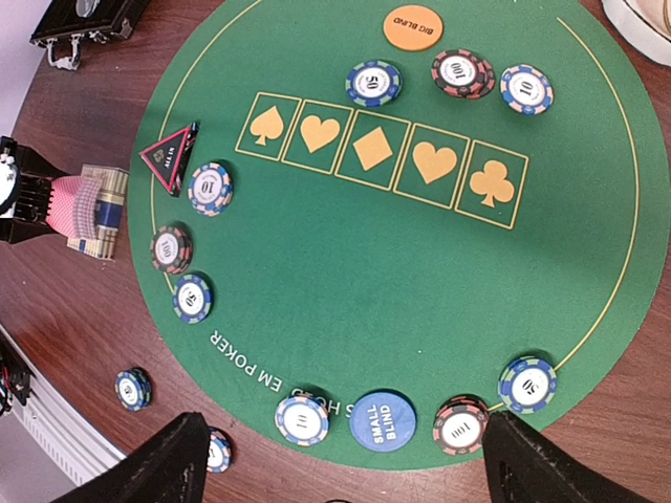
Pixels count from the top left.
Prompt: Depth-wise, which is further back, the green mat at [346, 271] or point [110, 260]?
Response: Point [110, 260].

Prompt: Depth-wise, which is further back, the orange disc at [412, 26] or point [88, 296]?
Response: Point [88, 296].

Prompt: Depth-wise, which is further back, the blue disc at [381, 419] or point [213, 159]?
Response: Point [213, 159].

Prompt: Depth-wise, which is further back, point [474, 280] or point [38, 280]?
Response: Point [38, 280].

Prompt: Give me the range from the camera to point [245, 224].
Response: Approximately 27 centimetres.

